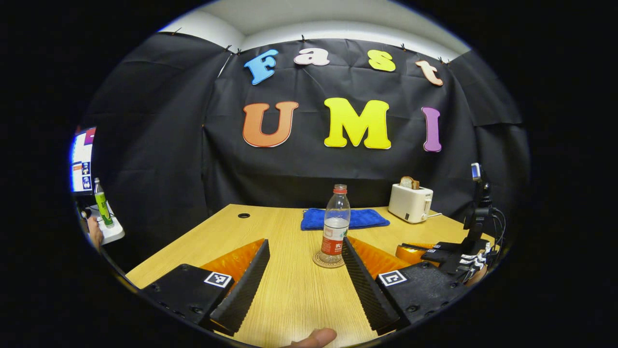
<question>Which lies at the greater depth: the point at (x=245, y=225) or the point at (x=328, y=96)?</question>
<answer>the point at (x=328, y=96)</answer>
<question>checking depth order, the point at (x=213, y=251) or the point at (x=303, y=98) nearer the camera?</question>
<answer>the point at (x=213, y=251)</answer>
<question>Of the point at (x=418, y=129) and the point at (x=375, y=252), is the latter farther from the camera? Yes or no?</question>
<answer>no</answer>
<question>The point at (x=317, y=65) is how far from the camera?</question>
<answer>roughly 0.659 metres</answer>
